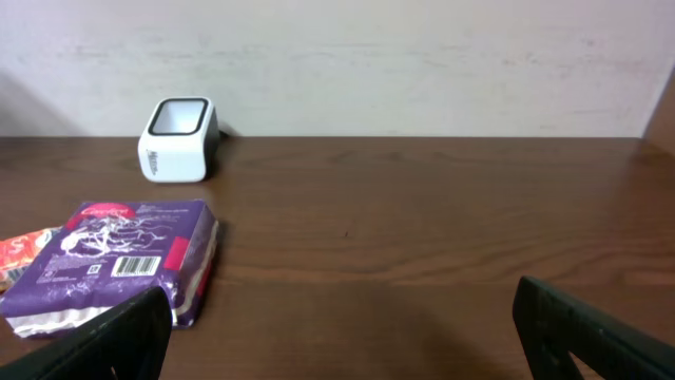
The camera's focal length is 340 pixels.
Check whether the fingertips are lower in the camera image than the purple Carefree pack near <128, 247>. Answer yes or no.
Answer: Yes.
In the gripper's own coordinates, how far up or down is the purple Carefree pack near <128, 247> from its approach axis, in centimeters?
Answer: 8 centimeters down.
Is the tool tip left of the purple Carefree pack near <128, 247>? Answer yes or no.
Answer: No.
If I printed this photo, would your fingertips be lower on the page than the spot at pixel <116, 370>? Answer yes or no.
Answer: No.
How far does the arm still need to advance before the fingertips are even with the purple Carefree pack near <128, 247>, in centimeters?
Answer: ~15 centimeters.
